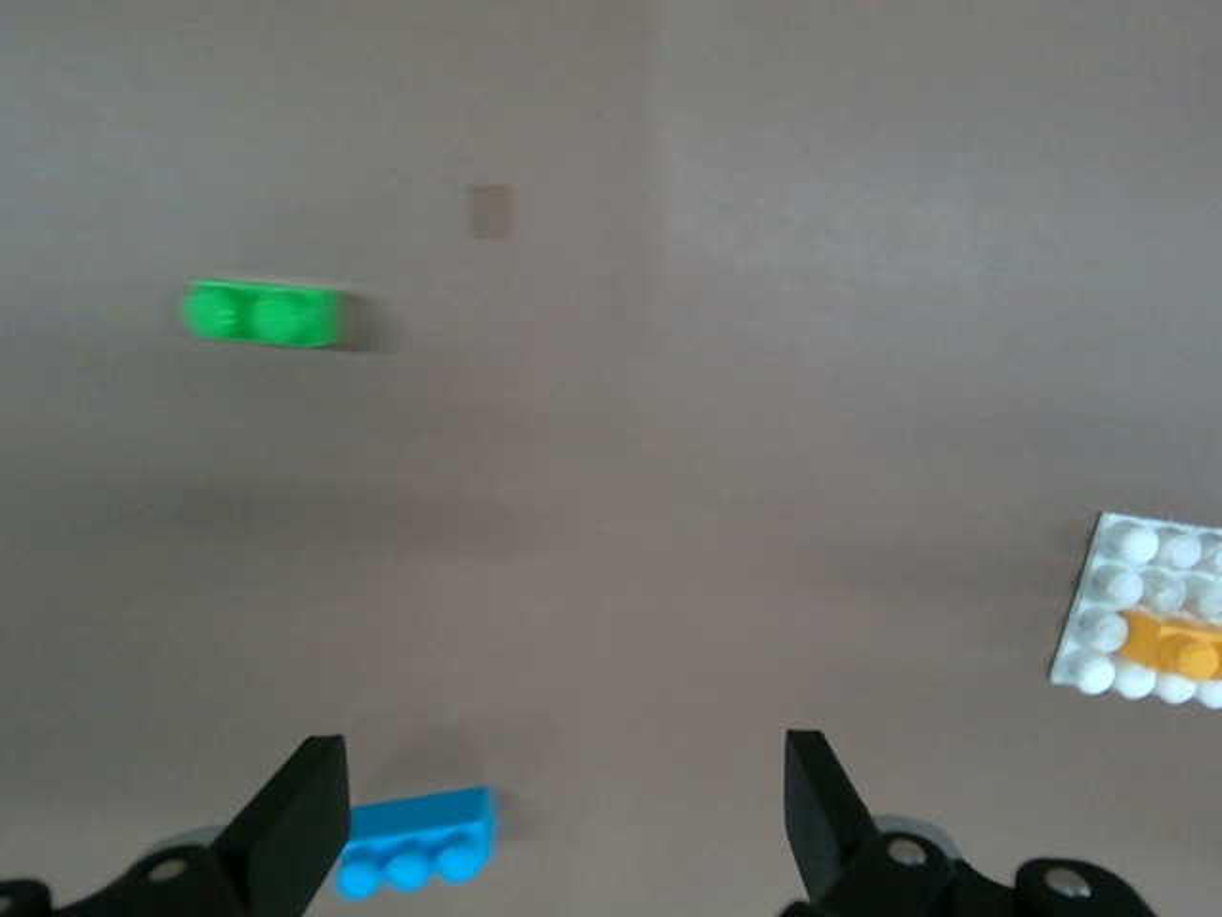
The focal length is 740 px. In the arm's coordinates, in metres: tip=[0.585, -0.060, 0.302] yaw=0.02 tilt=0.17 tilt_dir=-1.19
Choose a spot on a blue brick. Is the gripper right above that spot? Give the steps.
Blue brick: pixel (405, 841)
Spot straight below the gripper: (569, 445)
Offset right in the image ≈ -0.112 m
Offset up in the image ≈ -0.245 m
Image right, in the arm's axes = (cos(yaw), sin(yaw)) = (cos(0.02), sin(0.02)) = (1.000, 0.020)
Image up, in the arm's axes = (-sin(yaw), cos(yaw)) = (-0.020, 1.000)
Move = offset right × image right + offset up × image up = -0.112 × (1.000, 0.020) + (-0.245) × (-0.020, 1.000) = (-0.107, -0.247) m
Goal = tip + move = (0.585, -0.060) + (-0.107, -0.247) = (0.478, -0.307) m
Distance to move = √((-0.107)² + (-0.247)²) = 0.269 m
Lined up (within 0.02 m)? 0.269 ≥ 0.02, so no
